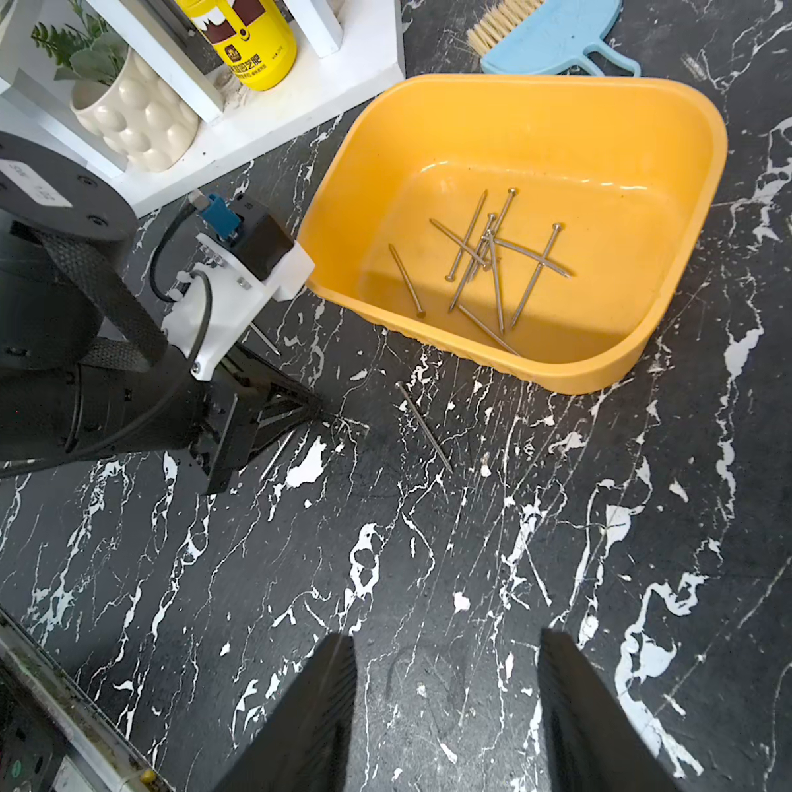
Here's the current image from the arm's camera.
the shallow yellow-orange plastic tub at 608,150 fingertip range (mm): 289
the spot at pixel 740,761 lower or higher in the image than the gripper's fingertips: lower
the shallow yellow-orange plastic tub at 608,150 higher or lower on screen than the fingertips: higher
